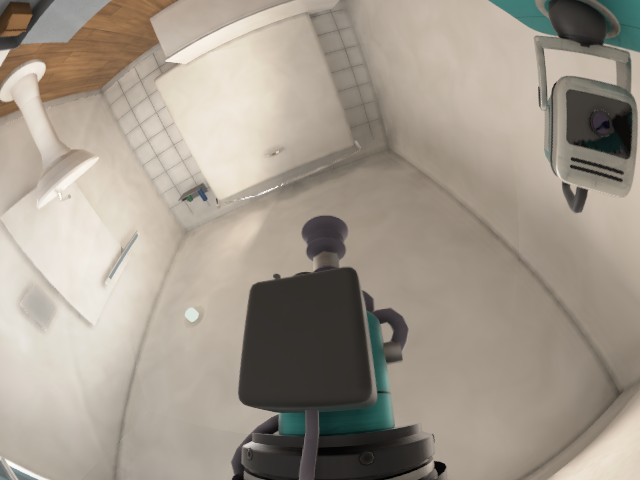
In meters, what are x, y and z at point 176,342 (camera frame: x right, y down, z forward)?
(-1.209, 0.864, 1.777)

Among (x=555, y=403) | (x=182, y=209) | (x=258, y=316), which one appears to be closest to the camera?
(x=258, y=316)

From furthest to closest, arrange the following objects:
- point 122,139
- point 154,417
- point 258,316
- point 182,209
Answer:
point 182,209 > point 122,139 > point 154,417 > point 258,316

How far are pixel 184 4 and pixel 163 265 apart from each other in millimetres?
2839

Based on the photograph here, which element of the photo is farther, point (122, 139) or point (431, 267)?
point (122, 139)

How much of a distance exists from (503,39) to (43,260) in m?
3.158

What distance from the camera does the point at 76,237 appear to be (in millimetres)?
1468

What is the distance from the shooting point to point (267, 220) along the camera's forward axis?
2782 millimetres

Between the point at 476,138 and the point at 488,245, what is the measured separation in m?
0.731

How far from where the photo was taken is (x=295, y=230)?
242.9 centimetres

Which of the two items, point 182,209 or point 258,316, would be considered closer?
point 258,316

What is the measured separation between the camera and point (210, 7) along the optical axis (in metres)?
1.342

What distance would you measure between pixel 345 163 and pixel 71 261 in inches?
128.86

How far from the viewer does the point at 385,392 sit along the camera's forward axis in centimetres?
6.9

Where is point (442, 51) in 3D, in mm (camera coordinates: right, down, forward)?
(799, -1229, 1192)

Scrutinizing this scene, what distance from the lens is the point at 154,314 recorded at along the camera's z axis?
2172 millimetres

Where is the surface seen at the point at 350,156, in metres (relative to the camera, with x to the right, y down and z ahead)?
(0.404, -1.105, 3.212)

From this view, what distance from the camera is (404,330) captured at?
87mm

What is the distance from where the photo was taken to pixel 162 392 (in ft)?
4.616

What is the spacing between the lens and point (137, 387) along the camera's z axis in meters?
1.485

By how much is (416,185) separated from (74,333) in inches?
130.16

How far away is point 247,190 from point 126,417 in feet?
9.734

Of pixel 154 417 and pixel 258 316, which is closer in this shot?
pixel 258 316
